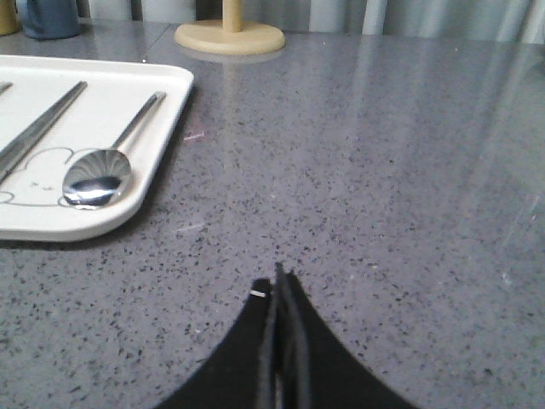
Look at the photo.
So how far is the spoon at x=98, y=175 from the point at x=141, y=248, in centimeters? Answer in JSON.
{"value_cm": 6.3}
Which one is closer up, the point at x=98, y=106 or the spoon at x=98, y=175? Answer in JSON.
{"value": "spoon at x=98, y=175"}
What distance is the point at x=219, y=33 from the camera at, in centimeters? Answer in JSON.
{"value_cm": 55.6}
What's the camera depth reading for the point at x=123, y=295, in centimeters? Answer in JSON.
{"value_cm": 18.7}
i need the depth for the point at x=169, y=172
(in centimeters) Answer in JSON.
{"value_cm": 27.6}
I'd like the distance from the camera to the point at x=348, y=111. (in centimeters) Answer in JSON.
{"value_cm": 38.6}
